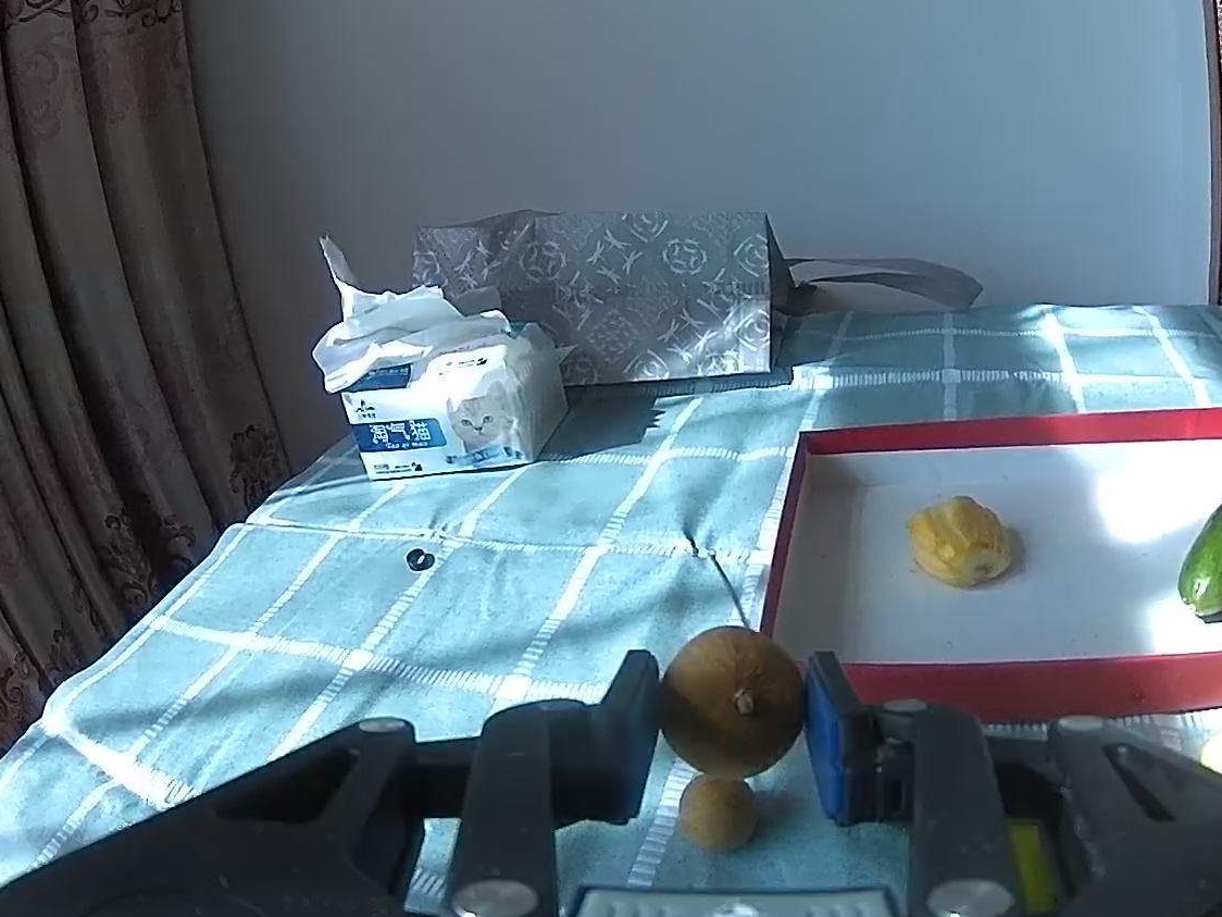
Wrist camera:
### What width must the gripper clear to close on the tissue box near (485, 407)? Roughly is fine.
Looks like 78 mm.

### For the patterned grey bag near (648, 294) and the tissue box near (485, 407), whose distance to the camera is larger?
It would be the patterned grey bag.

